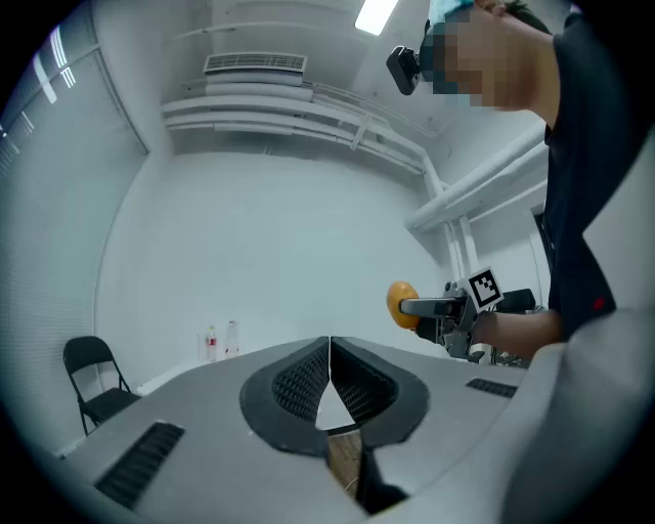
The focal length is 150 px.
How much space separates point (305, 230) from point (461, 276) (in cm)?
158.6

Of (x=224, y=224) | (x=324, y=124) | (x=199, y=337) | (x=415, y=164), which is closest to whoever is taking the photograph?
(x=199, y=337)

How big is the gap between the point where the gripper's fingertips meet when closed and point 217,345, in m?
1.208

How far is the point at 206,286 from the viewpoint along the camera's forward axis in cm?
96.0

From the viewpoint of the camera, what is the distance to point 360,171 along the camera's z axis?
1740 mm

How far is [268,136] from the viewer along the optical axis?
1.514 m

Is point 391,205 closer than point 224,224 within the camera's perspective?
No

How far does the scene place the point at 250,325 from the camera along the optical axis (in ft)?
3.221

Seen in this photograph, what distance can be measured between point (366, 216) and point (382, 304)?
89.6 cm

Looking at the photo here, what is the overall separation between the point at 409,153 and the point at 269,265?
6.806 feet

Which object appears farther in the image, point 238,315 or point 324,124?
point 324,124

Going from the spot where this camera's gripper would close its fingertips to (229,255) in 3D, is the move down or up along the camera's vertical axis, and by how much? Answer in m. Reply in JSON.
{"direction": "up", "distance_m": 0.099}

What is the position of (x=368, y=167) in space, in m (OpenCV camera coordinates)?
(0.532, -1.237, 1.813)

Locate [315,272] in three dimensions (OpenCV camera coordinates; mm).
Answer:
(-102, 93, 1237)

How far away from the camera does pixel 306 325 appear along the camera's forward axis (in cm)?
110.2

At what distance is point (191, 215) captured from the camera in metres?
1.048

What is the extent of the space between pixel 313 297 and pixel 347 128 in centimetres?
173.0

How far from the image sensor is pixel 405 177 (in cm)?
201.0

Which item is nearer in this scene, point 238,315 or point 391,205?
point 238,315

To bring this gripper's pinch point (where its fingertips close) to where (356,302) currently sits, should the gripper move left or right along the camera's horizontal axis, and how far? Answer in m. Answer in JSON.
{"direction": "right", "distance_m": 0.231}

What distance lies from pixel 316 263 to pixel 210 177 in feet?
4.435

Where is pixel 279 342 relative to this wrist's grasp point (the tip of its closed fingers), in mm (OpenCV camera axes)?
(-357, 532, 902)

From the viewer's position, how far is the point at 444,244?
1.714 metres

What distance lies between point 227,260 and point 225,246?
0.121 metres

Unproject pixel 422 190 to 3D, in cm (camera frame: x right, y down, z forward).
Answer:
(133.7, -100.7, 189.7)

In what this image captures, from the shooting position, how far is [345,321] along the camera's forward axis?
1.194m

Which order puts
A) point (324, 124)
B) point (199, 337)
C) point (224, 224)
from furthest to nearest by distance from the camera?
point (324, 124) > point (224, 224) > point (199, 337)
